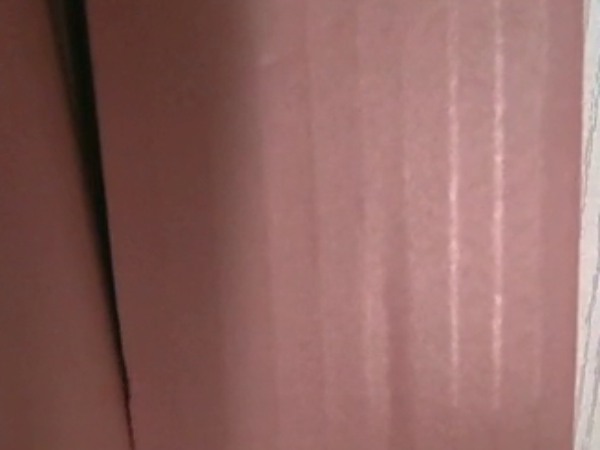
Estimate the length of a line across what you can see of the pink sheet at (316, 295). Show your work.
True size ≈ 3.9 cm
Opposite edges: (119, 295), (573, 295)
Apparent size = 573 - 119 = 454 px
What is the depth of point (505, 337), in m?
0.06
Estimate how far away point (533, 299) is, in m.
0.06
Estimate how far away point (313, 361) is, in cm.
6.1
